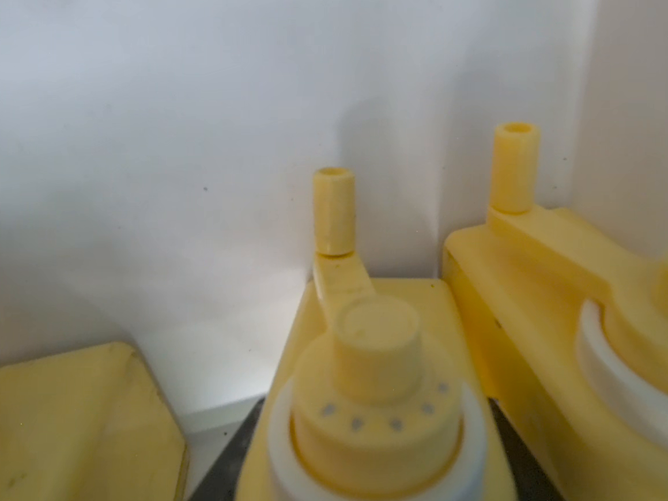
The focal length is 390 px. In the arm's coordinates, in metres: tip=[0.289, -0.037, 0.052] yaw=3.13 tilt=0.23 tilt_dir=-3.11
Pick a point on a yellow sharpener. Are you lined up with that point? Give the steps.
Yellow sharpener: at (648, 373)
Where the gripper would land: (351, 304)
Gap right in the picture ≈ 0.042 m
Gap up in the picture ≈ 0.032 m (as if seen from straight overhead; perspective puts the point's pixel below the landing spot)
Picture right, in the arm's axes = (cos(yaw), sin(yaw)) = (cos(3.13), sin(3.13)) = (-1.000, 0.012)
Picture up, in the arm's axes = (-sin(yaw), cos(yaw)) = (-0.012, -1.000)
Move = gap right · picture right + gap up · picture up = 0.042 · (-1.000, 0.012) + 0.032 · (-0.012, -1.000) = (-0.042, -0.031) m
Target = tip + move = (0.289, -0.037) + (-0.042, -0.031) = (0.247, -0.068) m
Distance to move = √((-0.042)² + (-0.031)²) = 0.052 m
Lined up (within 0.02 m)? 0.052 ≥ 0.02, so no
